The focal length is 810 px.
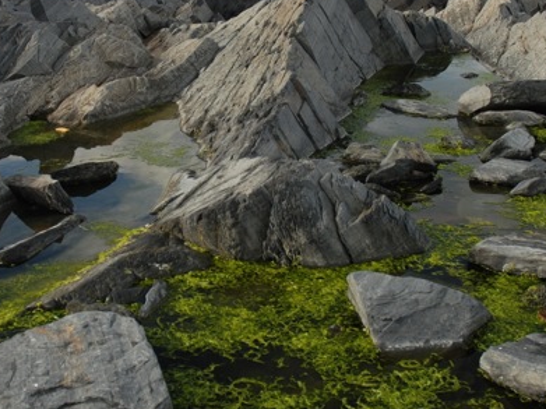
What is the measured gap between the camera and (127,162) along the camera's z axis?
17.4 m

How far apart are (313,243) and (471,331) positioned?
9.40 feet

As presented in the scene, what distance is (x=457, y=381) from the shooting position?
30.5 ft

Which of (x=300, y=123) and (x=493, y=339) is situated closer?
(x=493, y=339)

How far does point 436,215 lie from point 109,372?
7343 millimetres

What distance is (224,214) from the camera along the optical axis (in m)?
12.3

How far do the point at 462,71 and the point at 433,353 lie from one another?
18.2 meters

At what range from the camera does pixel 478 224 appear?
45.0 feet

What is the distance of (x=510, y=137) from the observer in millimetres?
17424

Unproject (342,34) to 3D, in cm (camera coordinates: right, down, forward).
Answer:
(207, -507, 2388)

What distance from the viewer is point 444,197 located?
49.1 feet

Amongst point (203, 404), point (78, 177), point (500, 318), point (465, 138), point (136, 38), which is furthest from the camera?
point (136, 38)

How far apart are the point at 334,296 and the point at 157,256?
105 inches

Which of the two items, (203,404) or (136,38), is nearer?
(203,404)

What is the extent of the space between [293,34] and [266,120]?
15.6 ft

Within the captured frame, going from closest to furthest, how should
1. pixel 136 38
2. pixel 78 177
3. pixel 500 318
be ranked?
pixel 500 318, pixel 78 177, pixel 136 38

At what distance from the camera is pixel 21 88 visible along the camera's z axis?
21.2 m

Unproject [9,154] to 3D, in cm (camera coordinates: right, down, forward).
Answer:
(-601, -115, 1828)

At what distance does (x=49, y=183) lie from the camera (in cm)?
1447

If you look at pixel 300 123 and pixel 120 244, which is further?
pixel 300 123

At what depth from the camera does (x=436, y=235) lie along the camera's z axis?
13215 mm

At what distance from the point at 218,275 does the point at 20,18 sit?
55.6 ft

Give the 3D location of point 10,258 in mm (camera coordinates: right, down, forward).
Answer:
(-4039, 826, 12481)
